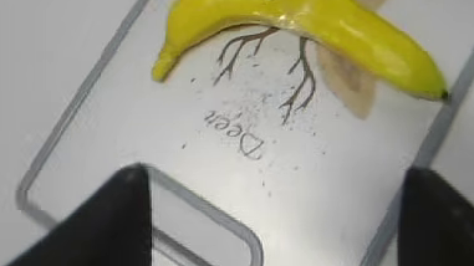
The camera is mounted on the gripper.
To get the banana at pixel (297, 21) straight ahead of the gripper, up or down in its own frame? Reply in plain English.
You'd move down.
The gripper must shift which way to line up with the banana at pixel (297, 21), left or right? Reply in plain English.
The banana at pixel (297, 21)? right.
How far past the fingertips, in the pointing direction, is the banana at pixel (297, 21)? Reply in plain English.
About 252 mm, forward only.
